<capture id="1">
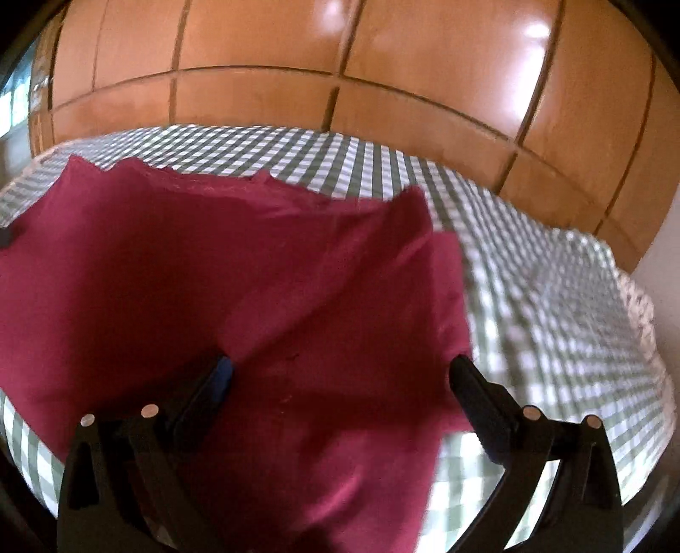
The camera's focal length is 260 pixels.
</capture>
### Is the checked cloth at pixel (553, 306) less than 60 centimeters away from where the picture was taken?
Yes

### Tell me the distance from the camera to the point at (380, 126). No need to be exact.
About 47 centimeters

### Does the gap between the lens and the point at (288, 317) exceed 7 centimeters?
Yes

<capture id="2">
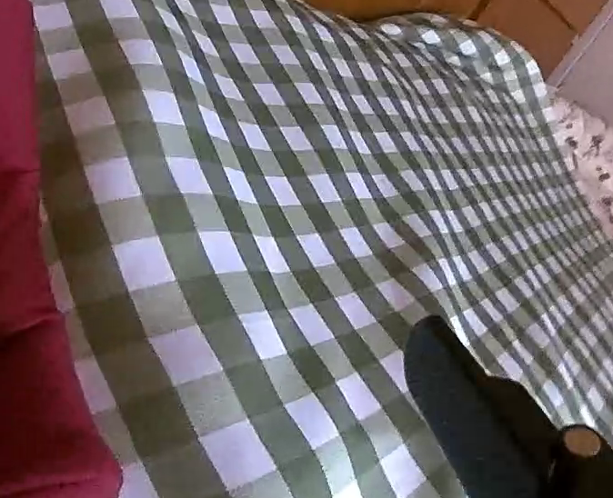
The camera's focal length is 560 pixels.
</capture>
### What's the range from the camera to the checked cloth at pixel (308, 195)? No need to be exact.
About 26 centimeters

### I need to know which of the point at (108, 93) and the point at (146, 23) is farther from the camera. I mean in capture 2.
The point at (146, 23)

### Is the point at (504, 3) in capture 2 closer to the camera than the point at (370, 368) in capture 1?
No

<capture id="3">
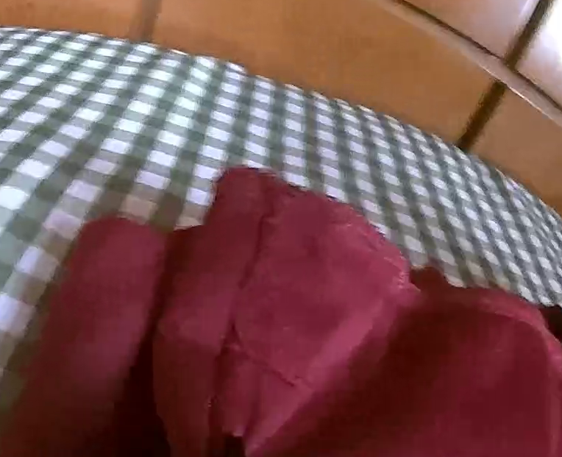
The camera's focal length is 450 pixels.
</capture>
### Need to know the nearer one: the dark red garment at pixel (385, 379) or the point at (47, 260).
The dark red garment at pixel (385, 379)

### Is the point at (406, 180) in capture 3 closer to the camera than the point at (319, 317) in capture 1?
No

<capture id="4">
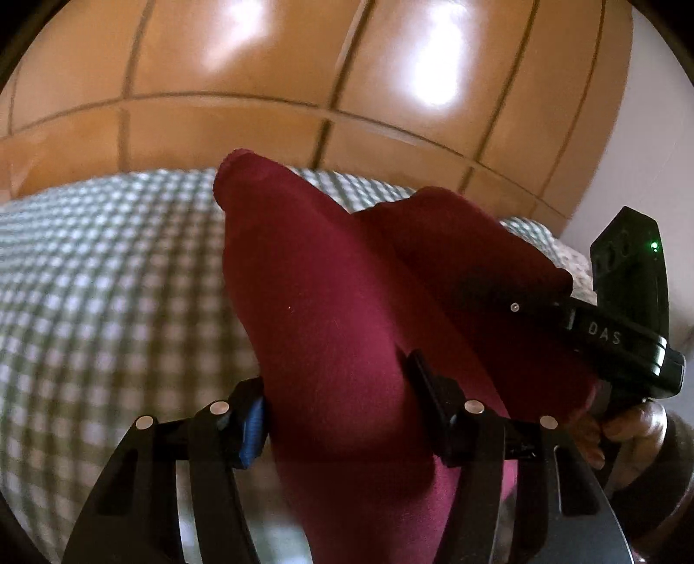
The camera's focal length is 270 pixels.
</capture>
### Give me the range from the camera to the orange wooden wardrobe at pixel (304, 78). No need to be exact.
About 35 centimeters

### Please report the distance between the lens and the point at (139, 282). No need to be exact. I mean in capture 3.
About 14 centimeters

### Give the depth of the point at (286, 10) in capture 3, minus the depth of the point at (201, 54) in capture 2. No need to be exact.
18 centimeters

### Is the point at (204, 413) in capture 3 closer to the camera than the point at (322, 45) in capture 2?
Yes

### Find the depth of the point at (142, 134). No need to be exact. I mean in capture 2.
About 20 centimeters

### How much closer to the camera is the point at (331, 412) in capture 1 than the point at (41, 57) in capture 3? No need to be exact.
23 centimeters

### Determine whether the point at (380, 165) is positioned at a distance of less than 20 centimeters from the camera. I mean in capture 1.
No

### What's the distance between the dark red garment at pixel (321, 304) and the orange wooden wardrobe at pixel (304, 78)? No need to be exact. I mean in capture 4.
About 46 centimeters

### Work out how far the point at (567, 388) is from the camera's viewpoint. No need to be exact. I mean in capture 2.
About 31 centimeters

